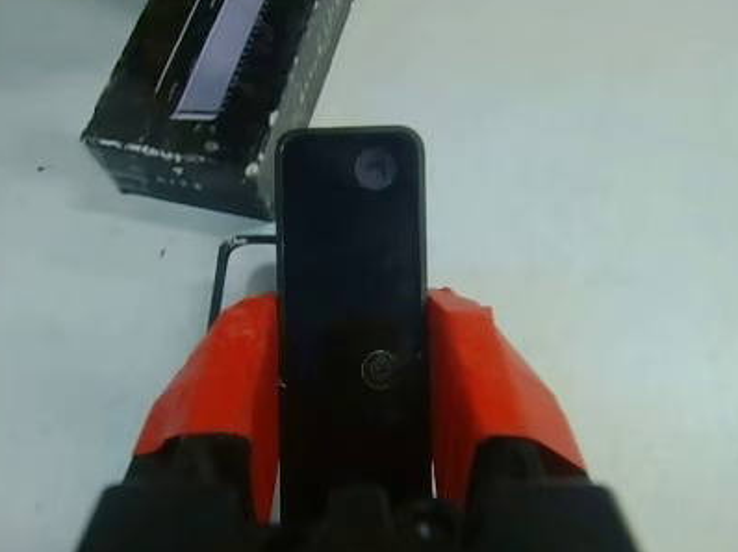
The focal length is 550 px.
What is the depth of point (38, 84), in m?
0.194
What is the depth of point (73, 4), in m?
0.205
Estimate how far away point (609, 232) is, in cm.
16.0
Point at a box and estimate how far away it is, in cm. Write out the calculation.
Pixel: (223, 65)
Edge pixels: (149, 3), (325, 73)
Size in the image = √((325 - 149)² + (73 - 3)²) = 189 px
True size ≈ 5.6 cm
Depth = focal length · true size / size in the image = 550 · 5.6 / 189 = 16.3 cm
